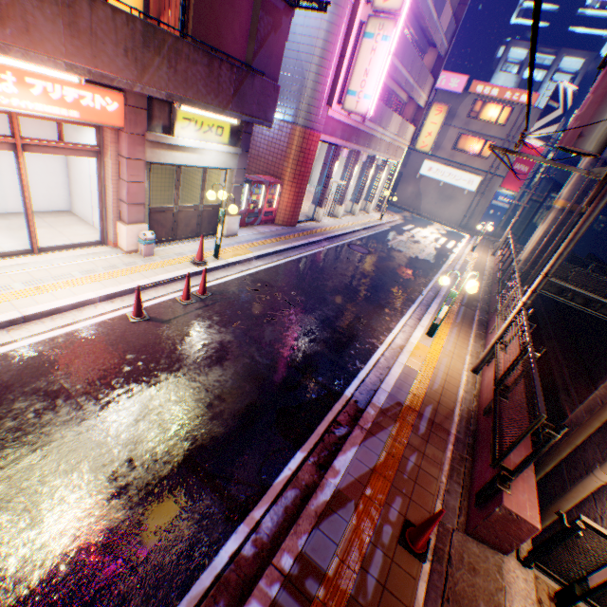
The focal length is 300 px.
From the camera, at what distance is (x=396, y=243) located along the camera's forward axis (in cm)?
2023

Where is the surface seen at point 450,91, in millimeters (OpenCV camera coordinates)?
(14669, -21084, 30188)

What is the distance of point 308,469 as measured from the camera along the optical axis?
16.5 feet

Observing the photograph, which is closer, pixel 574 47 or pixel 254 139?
pixel 254 139

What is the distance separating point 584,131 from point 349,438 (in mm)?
7365

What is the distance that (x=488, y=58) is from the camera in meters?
48.8

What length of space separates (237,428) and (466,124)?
36710mm

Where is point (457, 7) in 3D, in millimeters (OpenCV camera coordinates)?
(10537, -20264, 20750)

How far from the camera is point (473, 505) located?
187 inches

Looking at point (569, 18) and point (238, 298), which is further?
point (569, 18)

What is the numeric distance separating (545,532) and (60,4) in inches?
476

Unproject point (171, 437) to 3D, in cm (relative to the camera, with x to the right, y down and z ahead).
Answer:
(-212, 215, 486)

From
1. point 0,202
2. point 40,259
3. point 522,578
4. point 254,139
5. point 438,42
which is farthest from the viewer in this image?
point 438,42

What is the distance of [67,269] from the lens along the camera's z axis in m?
7.52

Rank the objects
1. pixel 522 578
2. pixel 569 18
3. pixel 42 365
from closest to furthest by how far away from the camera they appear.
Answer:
1. pixel 522 578
2. pixel 42 365
3. pixel 569 18

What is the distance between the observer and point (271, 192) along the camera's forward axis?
47.3 feet

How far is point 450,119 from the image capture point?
1224 inches

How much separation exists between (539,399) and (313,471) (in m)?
3.50

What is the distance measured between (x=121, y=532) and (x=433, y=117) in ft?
94.0

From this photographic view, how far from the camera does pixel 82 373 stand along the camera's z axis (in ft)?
17.7

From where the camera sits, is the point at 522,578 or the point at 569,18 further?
the point at 569,18

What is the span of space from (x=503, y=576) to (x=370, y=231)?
1898 cm

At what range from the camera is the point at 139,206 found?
339 inches
